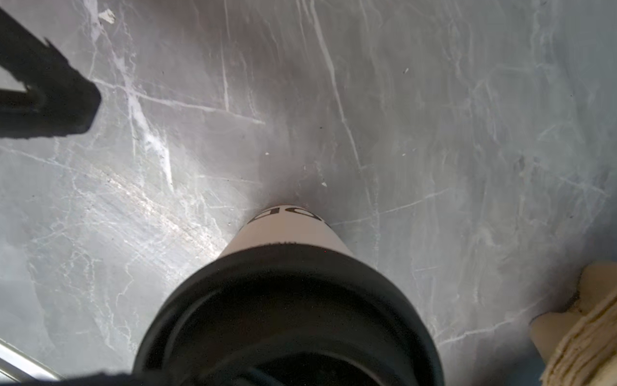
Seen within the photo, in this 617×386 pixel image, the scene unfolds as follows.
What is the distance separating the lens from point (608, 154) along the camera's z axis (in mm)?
198

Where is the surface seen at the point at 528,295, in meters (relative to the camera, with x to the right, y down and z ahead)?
(0.140, 0.062, 0.211)

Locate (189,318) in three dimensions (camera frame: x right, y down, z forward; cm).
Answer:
(-3.1, 3.0, 8.0)

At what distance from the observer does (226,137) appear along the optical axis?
0.592ft

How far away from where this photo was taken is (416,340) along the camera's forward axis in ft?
0.267

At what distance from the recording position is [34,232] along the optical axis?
0.597ft

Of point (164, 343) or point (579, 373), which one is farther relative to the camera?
point (579, 373)

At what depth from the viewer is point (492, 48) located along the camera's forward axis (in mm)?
182

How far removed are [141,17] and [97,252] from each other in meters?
0.123

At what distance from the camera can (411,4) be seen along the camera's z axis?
0.175 metres

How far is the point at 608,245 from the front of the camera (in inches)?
8.21

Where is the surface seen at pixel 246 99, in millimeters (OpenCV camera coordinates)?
(-34, -46, 178)

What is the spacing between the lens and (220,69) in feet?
0.571

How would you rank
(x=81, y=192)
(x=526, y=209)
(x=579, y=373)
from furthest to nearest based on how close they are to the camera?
(x=526, y=209) > (x=81, y=192) > (x=579, y=373)

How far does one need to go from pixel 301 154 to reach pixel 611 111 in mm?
172

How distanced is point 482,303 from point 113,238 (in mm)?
231

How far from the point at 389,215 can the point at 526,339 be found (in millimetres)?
126

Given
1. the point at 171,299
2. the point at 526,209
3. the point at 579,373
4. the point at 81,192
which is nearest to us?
the point at 171,299

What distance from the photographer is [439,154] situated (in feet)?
0.625

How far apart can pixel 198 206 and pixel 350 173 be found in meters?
0.089

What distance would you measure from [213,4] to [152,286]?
0.151 metres

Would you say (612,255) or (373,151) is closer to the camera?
(373,151)
